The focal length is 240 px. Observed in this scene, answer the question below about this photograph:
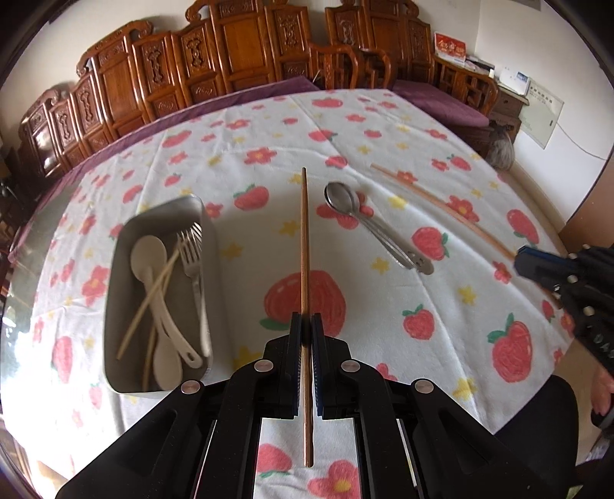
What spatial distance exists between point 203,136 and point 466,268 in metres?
0.544

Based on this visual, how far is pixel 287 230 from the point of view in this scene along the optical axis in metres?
0.276

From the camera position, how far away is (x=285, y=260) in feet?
0.832

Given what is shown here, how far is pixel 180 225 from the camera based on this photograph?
0.269m

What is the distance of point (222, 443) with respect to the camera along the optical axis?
0.045m

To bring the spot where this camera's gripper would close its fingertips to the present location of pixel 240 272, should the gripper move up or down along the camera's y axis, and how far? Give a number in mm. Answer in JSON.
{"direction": "up", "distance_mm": 22}

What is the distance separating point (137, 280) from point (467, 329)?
1.260 ft

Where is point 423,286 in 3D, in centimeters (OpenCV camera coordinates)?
(12.4, 2.7, 22.8)

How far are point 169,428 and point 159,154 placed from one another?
554 mm

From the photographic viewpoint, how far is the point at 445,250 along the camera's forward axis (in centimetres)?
25.1

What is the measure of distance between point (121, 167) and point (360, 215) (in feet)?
1.911

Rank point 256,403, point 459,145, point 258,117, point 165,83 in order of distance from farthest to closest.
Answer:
point 165,83, point 258,117, point 459,145, point 256,403

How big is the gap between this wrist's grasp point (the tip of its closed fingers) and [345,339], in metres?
0.091

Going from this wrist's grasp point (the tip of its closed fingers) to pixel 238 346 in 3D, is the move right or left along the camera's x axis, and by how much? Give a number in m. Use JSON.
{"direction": "left", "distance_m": 0.064}

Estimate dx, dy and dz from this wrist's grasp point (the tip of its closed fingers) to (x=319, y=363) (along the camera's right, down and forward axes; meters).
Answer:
(0.005, 0.003, -0.049)

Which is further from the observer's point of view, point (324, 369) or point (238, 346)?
point (238, 346)

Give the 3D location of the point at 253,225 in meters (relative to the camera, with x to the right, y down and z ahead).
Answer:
(-0.065, -0.043, 0.282)

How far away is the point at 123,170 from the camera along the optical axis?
41.1 cm

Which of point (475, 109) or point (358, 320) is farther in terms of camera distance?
point (475, 109)

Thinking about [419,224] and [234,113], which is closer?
[419,224]

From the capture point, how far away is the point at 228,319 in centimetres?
22.0

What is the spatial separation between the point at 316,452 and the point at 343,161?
37.9 cm

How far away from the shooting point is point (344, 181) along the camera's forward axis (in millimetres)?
319

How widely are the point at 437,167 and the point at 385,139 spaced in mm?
115

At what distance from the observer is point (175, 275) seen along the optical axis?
247 mm

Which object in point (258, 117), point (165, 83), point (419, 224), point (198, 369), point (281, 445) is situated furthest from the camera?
point (165, 83)

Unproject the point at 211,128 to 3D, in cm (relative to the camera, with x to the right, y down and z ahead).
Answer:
(-22.3, -31.3, 45.9)
